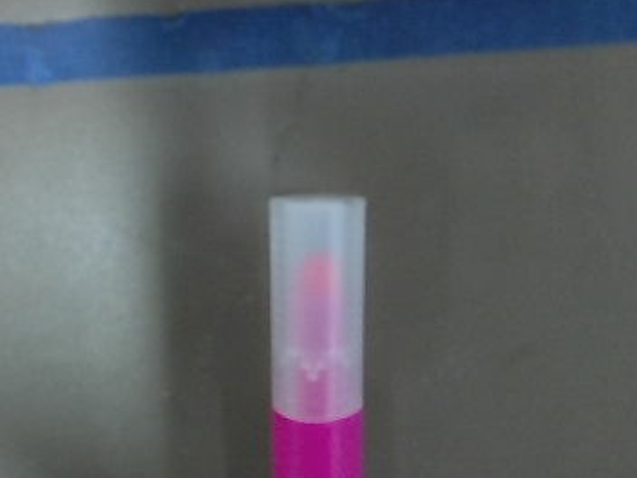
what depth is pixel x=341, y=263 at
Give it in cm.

13.6cm, roughly.

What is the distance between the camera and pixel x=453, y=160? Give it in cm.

15.1cm, roughly.

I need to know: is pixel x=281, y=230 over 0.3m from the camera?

no

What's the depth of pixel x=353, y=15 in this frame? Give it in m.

Somewhere near 0.146m.

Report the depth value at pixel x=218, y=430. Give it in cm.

I'd estimate 15.4cm.

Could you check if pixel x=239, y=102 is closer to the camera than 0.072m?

no

